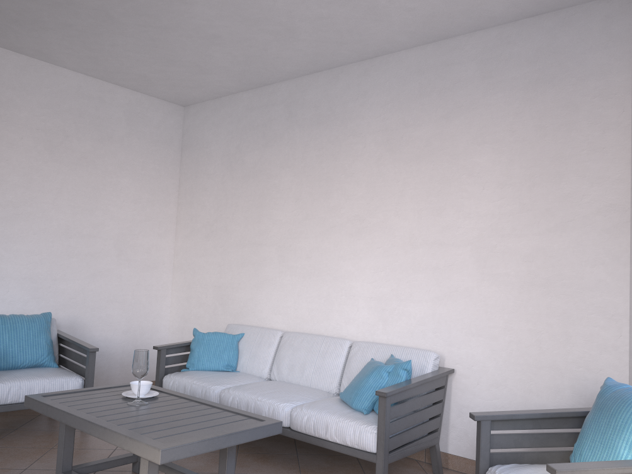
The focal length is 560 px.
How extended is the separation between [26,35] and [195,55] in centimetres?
124

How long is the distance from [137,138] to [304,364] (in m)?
2.82

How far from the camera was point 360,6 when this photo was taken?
3511 mm

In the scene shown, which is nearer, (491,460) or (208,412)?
(491,460)

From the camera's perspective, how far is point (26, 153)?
4.62 meters

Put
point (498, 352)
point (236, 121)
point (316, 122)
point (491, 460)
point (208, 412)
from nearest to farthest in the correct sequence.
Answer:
point (491, 460) < point (208, 412) < point (498, 352) < point (316, 122) < point (236, 121)

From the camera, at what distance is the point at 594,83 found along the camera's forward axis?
326 centimetres

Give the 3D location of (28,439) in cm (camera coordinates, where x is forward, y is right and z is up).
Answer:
(378, -195, -137)

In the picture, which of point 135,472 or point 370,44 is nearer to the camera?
point 135,472

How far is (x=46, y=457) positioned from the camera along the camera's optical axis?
3455 millimetres

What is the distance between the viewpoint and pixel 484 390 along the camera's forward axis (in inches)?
138

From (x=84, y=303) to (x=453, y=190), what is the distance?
3358 millimetres

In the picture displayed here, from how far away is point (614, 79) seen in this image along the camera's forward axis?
319 centimetres

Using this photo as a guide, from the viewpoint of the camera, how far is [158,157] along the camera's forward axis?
5.59 m

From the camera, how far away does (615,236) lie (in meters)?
3.11

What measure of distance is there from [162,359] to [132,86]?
259cm

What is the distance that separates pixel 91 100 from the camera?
5.05 meters

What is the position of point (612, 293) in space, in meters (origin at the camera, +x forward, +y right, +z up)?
(3.10, 1.64, -0.31)

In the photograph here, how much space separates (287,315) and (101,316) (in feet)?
5.87

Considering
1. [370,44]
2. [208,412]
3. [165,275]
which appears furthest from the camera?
[165,275]

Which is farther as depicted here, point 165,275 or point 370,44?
point 165,275

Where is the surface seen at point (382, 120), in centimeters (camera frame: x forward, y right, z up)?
(420, 50, 88)

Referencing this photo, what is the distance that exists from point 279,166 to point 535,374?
265 cm
